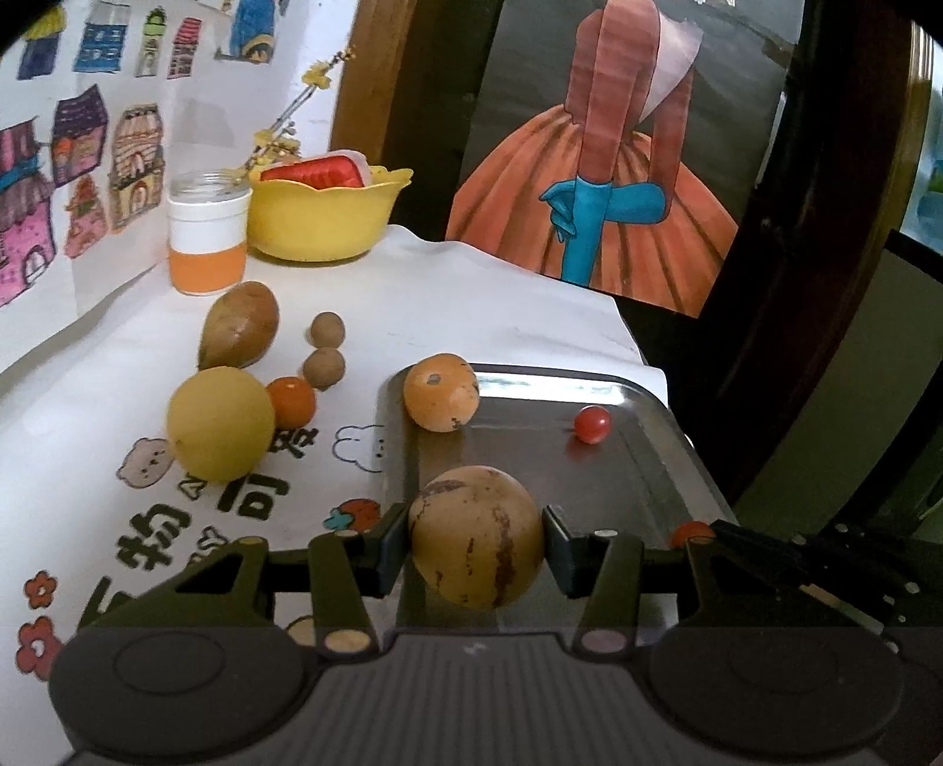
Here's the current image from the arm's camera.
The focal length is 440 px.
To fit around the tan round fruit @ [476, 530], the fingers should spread 4 centimeters.
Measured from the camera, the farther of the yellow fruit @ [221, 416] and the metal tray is the metal tray.
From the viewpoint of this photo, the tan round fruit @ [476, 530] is 13 centimeters away.
